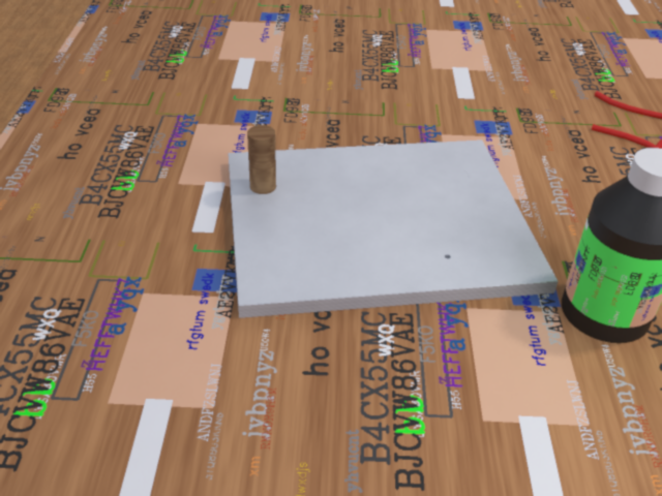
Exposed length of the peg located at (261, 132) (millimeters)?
49
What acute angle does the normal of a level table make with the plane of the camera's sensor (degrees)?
41
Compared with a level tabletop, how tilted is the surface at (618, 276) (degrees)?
90
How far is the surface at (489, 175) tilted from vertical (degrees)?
90
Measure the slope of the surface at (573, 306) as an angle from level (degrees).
89
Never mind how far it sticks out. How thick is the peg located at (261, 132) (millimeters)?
21
